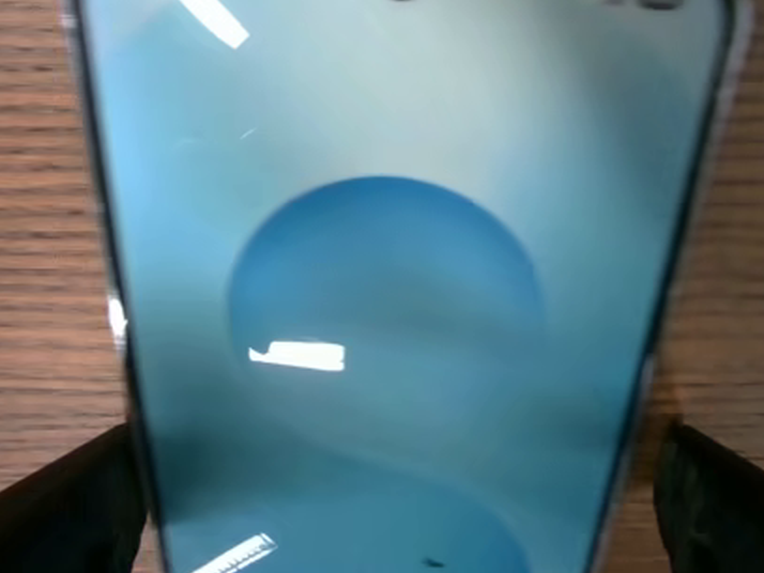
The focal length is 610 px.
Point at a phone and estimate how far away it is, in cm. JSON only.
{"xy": [406, 102], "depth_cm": 7.0}
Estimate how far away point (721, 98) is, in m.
0.075
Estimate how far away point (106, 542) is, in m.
0.083
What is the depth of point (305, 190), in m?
0.074
